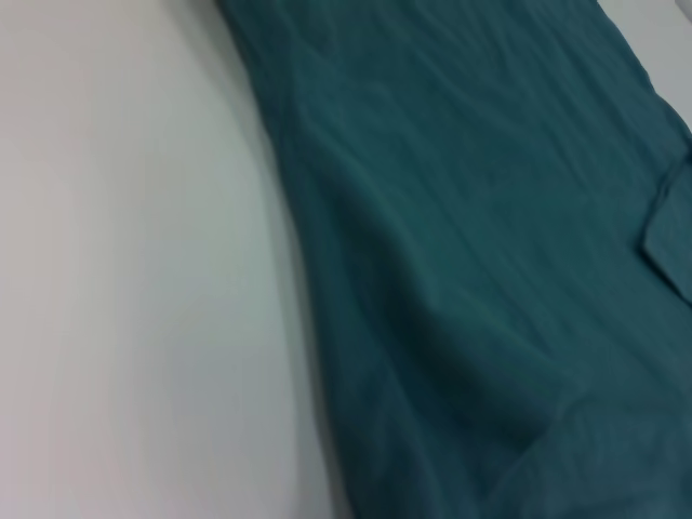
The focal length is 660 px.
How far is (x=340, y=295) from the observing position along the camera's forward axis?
0.829 feet

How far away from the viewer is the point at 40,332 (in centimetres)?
19.1

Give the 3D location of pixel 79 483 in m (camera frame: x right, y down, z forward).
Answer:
(-0.068, 0.058, 0.175)

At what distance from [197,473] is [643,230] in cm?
35.3

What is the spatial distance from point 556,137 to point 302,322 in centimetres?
27.8

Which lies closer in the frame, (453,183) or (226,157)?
(226,157)

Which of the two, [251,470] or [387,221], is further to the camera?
[387,221]

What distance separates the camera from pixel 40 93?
0.238 m

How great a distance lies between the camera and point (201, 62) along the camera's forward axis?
11.66 inches

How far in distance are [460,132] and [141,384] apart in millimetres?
247

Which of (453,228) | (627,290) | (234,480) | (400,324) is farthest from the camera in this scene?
(627,290)

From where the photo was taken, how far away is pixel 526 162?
0.401 meters

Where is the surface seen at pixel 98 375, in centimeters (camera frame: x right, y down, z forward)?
(-7.0, 3.3, 19.4)

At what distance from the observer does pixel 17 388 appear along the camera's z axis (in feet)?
0.590

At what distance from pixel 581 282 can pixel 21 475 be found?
0.286m

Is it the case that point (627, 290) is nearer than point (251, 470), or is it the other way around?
point (251, 470)

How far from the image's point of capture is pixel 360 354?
24.1 cm

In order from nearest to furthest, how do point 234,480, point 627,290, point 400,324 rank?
point 234,480 → point 400,324 → point 627,290

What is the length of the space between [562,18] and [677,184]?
19.9 centimetres

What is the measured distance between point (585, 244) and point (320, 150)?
181 millimetres

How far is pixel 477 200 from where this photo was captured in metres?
0.346

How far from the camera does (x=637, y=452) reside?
297 millimetres

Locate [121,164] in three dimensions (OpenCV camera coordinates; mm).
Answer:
(-79, -36, 241)
